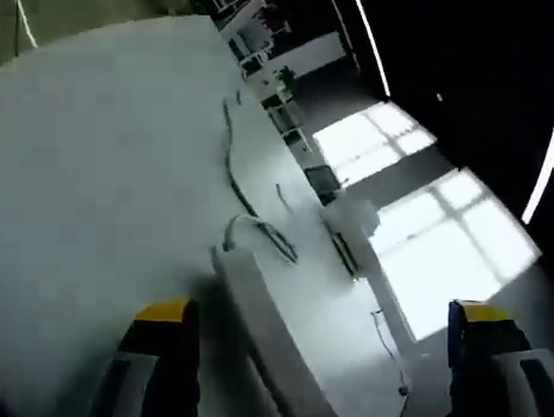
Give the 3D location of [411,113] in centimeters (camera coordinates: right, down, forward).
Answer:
(246.5, -177.1, 393.0)

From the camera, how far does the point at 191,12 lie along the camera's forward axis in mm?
3468

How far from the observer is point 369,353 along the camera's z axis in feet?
2.062

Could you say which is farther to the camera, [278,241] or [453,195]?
[453,195]

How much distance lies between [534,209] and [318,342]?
274.7 cm

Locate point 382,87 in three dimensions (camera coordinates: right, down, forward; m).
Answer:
(2.264, -2.677, 4.685)

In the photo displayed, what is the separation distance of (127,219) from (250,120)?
0.594 m

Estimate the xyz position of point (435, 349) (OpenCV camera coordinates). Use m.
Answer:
(1.620, 1.598, 1.981)

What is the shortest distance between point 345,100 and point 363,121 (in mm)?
1050

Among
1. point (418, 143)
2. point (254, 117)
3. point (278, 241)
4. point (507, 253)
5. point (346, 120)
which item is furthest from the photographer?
point (346, 120)

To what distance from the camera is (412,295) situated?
8.091 feet

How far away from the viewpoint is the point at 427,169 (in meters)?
3.186

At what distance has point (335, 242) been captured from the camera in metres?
1.212

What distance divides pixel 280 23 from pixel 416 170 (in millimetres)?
4825

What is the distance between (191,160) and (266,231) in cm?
16.8

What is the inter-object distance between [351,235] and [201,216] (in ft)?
3.529

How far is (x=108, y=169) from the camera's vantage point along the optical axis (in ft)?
0.467

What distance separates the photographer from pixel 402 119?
407.1 centimetres

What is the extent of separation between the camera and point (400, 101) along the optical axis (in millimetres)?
4088

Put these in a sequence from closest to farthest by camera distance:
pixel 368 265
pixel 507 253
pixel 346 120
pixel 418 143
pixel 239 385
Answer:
1. pixel 239 385
2. pixel 368 265
3. pixel 507 253
4. pixel 418 143
5. pixel 346 120

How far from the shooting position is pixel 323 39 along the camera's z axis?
191.13 inches

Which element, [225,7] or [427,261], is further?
[225,7]

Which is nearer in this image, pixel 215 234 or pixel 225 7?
pixel 215 234
